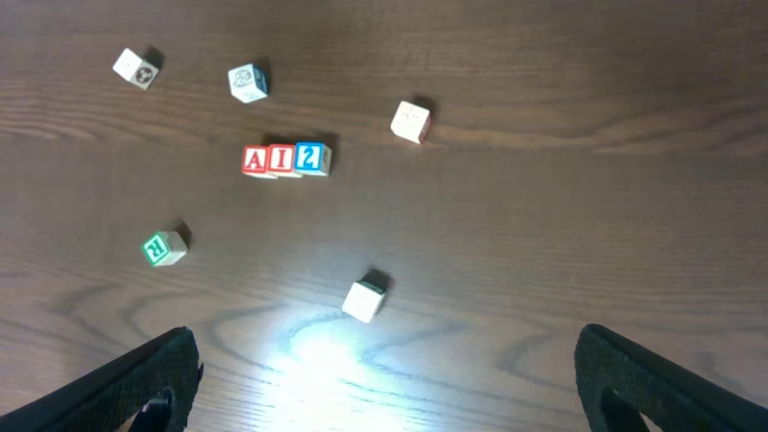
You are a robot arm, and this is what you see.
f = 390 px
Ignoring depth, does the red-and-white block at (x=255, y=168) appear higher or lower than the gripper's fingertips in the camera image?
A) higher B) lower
A)
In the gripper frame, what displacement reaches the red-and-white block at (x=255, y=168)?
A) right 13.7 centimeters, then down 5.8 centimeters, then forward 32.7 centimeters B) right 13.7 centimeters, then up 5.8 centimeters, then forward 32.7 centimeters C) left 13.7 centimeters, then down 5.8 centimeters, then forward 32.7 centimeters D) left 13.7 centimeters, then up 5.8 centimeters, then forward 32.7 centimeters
C)
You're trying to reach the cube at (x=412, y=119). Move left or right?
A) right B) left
A)
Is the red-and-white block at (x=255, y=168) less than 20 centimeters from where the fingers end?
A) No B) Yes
A)
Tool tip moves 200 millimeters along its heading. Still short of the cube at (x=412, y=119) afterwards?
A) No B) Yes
B)
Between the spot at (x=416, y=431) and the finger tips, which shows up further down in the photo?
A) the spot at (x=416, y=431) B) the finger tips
A)
